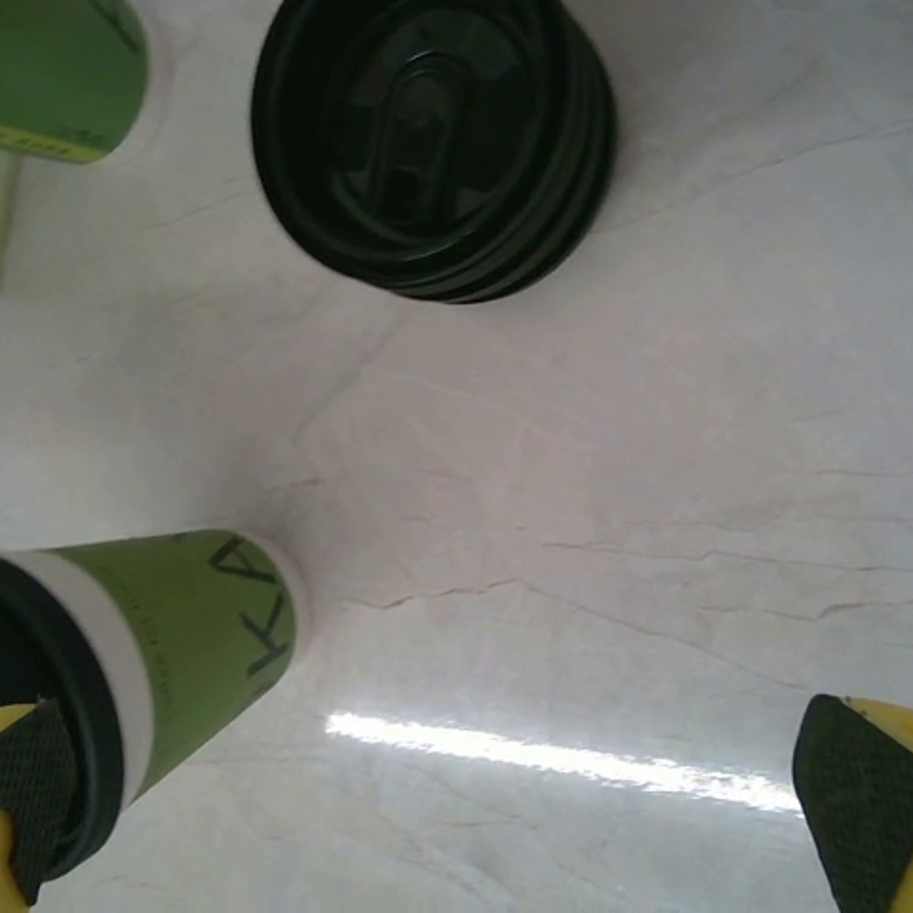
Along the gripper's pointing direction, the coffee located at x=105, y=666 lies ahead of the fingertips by 7.7cm.
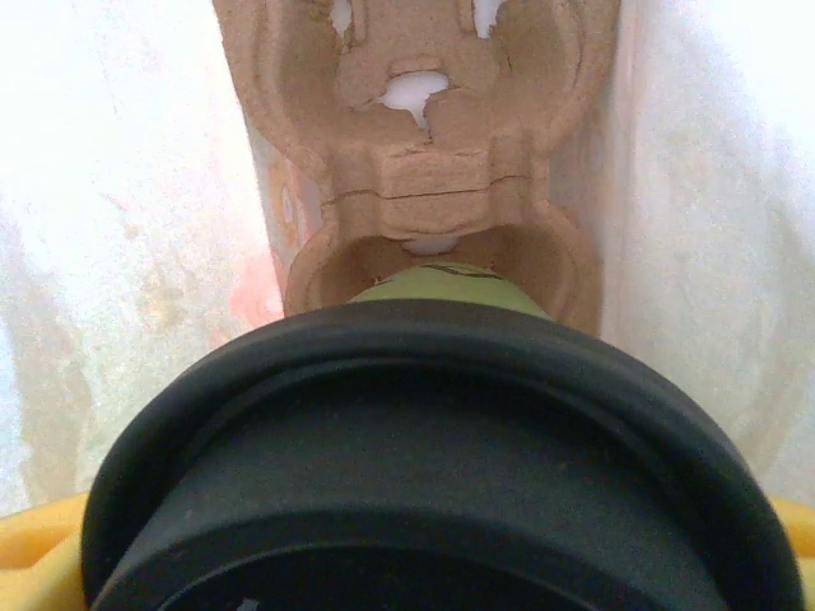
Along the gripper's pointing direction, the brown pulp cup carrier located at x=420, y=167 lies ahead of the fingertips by 8.2cm.
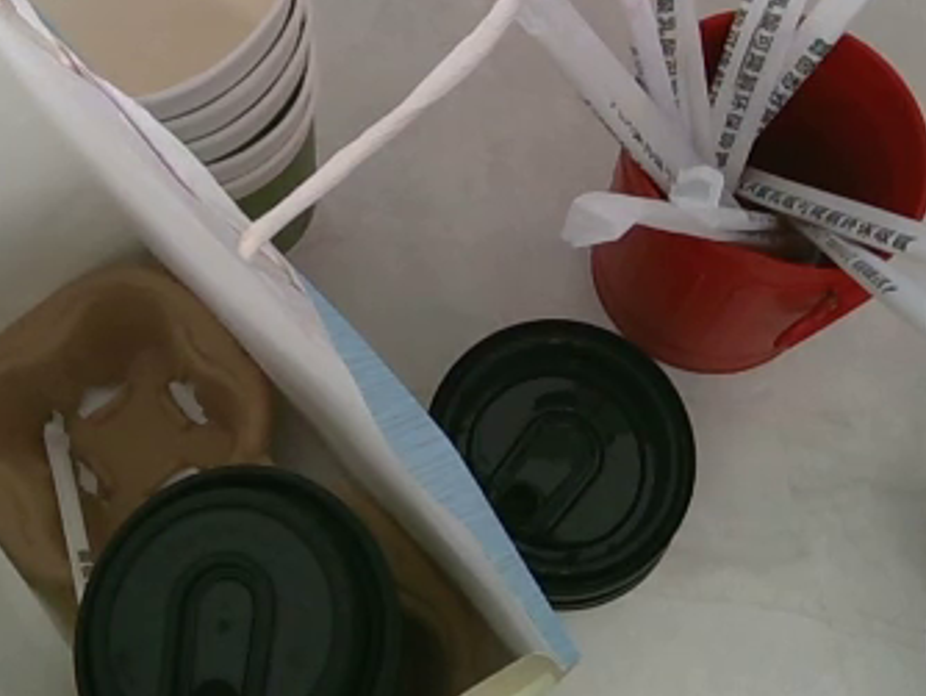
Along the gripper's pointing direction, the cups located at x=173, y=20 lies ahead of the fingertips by 28.3cm.
